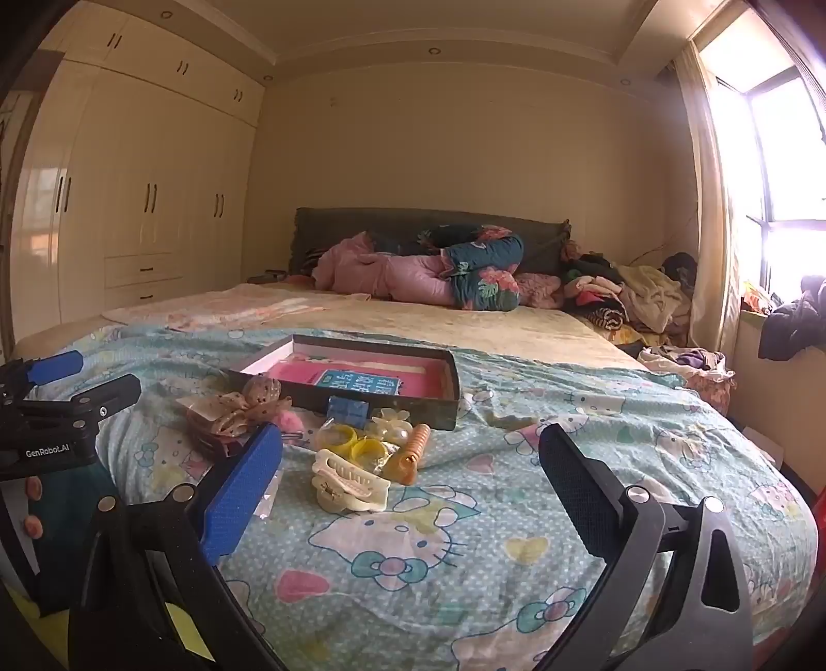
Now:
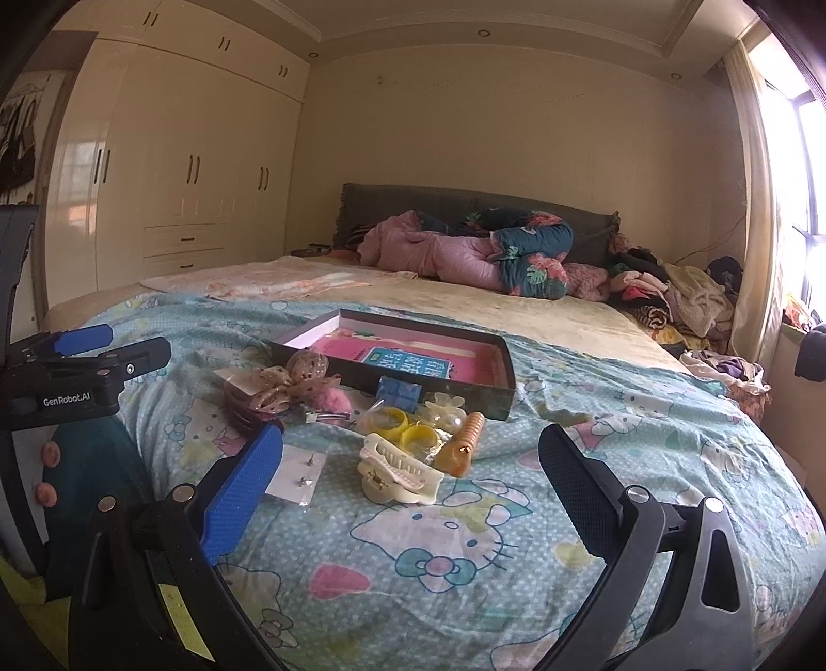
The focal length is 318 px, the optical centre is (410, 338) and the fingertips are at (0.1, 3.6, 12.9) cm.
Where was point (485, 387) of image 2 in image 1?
[432, 400]
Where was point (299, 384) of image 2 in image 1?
[255, 408]
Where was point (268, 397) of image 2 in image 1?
[227, 421]
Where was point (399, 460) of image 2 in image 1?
[349, 472]
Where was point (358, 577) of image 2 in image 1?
[319, 581]
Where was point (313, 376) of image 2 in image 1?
[267, 400]
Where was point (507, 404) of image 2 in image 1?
[453, 414]
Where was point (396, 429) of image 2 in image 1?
[346, 444]
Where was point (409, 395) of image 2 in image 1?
[357, 412]
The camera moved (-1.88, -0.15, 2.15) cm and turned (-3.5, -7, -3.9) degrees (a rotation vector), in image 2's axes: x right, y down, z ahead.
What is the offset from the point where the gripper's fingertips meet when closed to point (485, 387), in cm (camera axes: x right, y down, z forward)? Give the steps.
Match in image 1: (432, 400)
Lens distortion: too large to triangulate
Estimated depth: about 33.1 cm
Right of the camera: about 8.1 cm
Down from the camera: about 5.3 cm
From the fingertips = (right, down, depth) - fingertips = (8.1, 5.3, 33.1) - (0.1, 3.6, 12.9) = (8.0, 1.7, 20.2) cm
Would closing now pinch that exact spot? no
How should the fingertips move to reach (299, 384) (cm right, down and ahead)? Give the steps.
Match in image 1: (255, 408)
Lens distortion: too large to triangulate
Estimated depth: about 30.3 cm
Right of the camera: about -11.1 cm
Down from the camera: about 4.6 cm
From the fingertips = (right, down, depth) - fingertips = (-11.1, 4.6, 30.3) - (0.1, 3.6, 12.9) = (-11.2, 1.0, 17.4) cm
Would closing now pinch that exact spot? no
